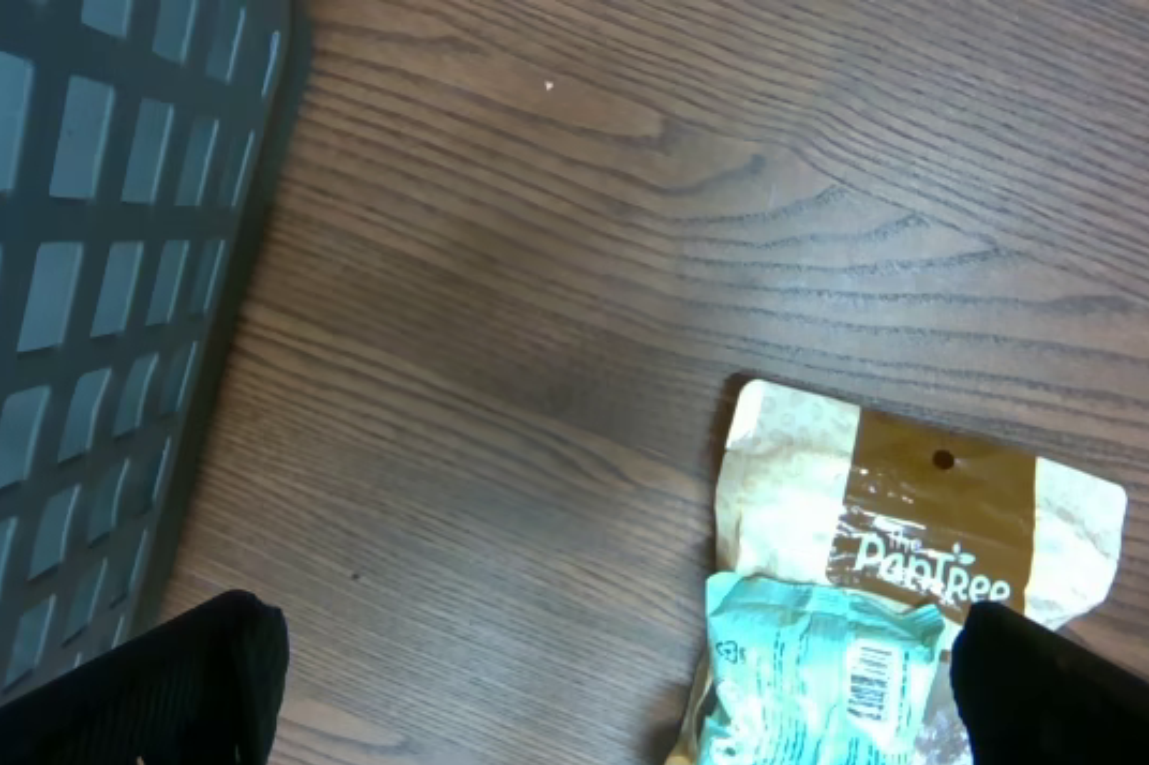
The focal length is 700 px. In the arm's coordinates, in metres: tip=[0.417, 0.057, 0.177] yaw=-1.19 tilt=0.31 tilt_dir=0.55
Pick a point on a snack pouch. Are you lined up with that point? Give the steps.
Snack pouch: pixel (888, 579)
Spot straight below the gripper: (631, 403)
Gap right in the image ≈ 0.091 m
Gap up in the image ≈ -0.054 m
Image right, in the arm's axes = (cos(yaw), sin(yaw)) = (cos(-1.19), sin(-1.19)) = (0.372, -0.928)
Image up, in the arm's axes = (-sin(yaw), cos(yaw)) = (0.928, 0.372)
Move = gap right * image right + gap up * image up = 0.091 * (0.372, -0.928) + (-0.054) * (0.928, 0.372) = (-0.016, -0.105) m
Goal = tip + move = (0.417, 0.057) + (-0.016, -0.105) = (0.401, -0.048) m
Distance to move = sqrt((-0.016)^2 + (-0.105)^2) = 0.106 m
Lined up (within 0.02 m)? 0.106 >= 0.02, so no
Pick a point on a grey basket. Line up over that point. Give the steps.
Grey basket: pixel (69, 279)
Spot straight below the gripper: (631, 403)
Gap right in the image ≈ -0.128 m
Gap up in the image ≈ 0.047 m
Image right, in the arm's axes = (cos(yaw), sin(yaw)) = (cos(-1.19), sin(-1.19)) = (0.372, -0.928)
Image up, in the arm's axes = (-sin(yaw), cos(yaw)) = (0.928, 0.372)
Move = gap right * image right + gap up * image up = -0.128 * (0.372, -0.928) + 0.047 * (0.928, 0.372) = (-0.004, 0.136) m
Goal = tip + move = (0.417, 0.057) + (-0.004, 0.136) = (0.413, 0.193) m
Distance to move = sqrt((-0.004)^2 + 0.136^2) = 0.136 m
Lined up to begin with (within 0.02 m)? 0.136 >= 0.02, so no
